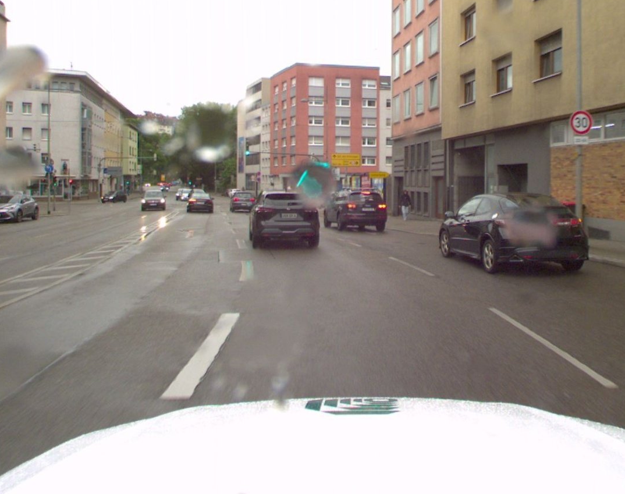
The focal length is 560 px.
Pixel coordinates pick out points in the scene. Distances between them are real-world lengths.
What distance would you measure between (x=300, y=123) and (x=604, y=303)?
241 ft

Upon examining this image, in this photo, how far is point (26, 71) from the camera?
217ft

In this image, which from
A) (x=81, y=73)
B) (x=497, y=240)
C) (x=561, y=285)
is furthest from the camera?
(x=81, y=73)

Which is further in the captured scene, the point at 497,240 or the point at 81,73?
the point at 81,73

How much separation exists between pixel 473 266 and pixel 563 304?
3.80 metres

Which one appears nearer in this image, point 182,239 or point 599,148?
point 599,148

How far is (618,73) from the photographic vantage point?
547 inches

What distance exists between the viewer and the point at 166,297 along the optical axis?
8.49m

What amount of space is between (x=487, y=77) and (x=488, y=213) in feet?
43.2

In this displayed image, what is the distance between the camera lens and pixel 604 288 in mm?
8304

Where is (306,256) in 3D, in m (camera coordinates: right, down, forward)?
(-0.09, 0.19, 13.16)

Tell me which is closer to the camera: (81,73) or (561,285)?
(561,285)

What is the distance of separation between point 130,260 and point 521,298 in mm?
8948

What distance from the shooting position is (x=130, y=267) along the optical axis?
38.8 ft

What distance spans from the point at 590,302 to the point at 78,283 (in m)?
7.98

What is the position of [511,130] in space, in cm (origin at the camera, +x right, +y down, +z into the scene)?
(762, -436, 2066)

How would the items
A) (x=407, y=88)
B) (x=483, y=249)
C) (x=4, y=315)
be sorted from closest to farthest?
(x=4, y=315) < (x=483, y=249) < (x=407, y=88)

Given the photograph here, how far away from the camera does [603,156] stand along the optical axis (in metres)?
15.4

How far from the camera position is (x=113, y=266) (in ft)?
39.3

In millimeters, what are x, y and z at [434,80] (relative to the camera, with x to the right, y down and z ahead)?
(6561, -8747, 28904)

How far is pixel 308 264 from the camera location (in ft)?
38.8

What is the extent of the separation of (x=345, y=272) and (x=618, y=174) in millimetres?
9152

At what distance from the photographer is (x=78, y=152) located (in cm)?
6966
